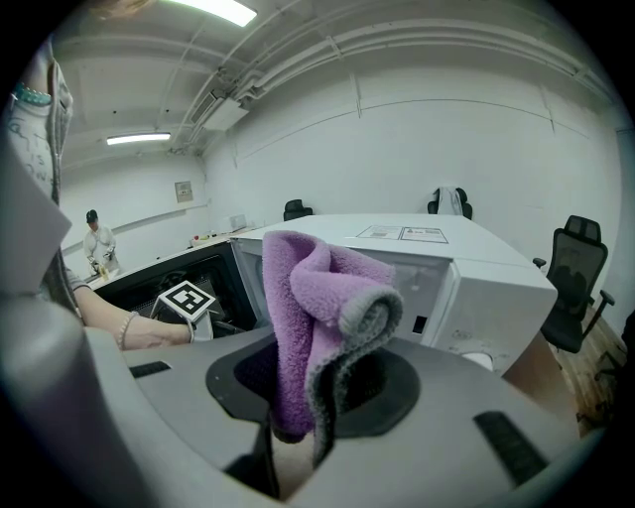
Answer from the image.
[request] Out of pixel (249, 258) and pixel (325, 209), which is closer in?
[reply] pixel (249, 258)
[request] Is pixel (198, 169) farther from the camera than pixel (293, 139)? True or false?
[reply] True.
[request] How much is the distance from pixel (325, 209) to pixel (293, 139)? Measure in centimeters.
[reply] 121
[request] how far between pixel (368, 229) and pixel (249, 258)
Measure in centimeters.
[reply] 25
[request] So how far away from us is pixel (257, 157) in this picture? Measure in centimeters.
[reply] 237
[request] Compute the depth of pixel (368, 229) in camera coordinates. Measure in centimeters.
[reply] 20
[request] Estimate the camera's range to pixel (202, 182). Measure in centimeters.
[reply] 358
